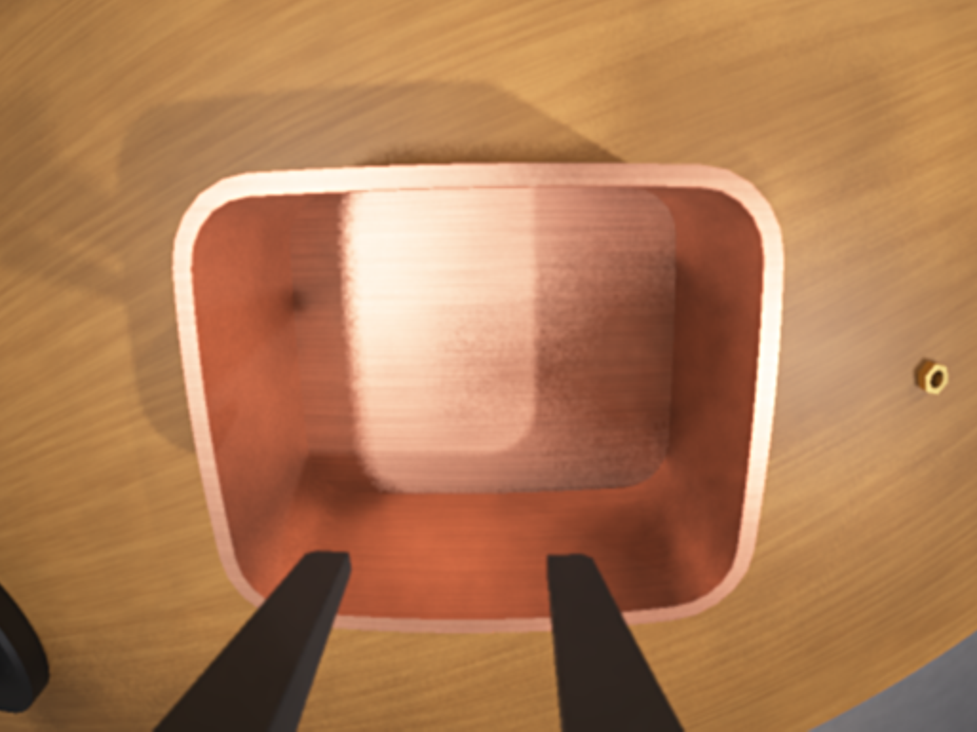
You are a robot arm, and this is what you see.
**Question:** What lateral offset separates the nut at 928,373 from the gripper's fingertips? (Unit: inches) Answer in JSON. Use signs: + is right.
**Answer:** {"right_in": 5.8}

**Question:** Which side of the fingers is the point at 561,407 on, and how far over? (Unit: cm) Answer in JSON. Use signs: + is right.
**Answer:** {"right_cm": 2.4}

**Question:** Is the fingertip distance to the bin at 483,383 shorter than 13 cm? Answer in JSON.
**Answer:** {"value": true}

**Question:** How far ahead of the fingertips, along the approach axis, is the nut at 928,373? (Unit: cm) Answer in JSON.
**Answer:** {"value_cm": 8.4}

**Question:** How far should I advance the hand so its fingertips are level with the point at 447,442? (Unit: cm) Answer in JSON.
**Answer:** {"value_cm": 8.3}

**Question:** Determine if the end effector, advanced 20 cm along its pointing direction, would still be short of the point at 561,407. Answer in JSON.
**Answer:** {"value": false}

